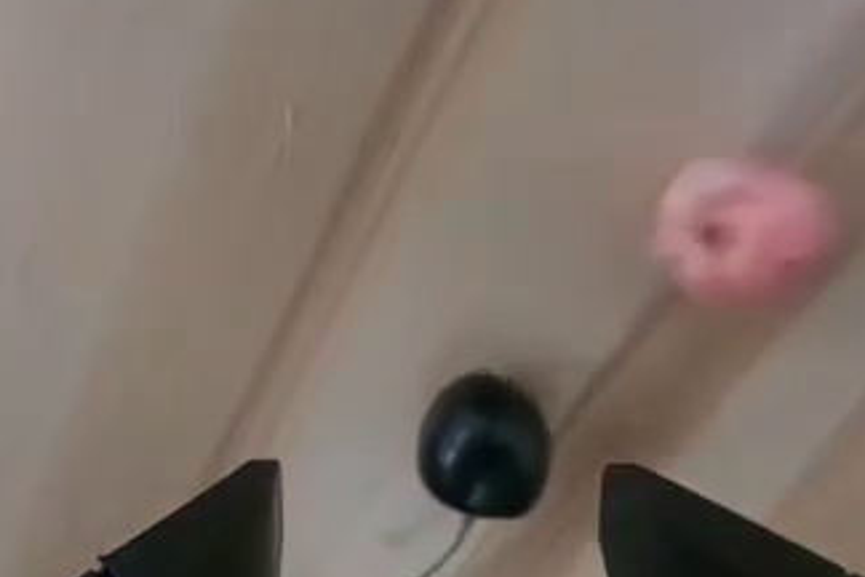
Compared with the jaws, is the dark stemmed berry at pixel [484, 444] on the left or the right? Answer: right
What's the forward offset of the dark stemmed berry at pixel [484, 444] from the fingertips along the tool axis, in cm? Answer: 3.8
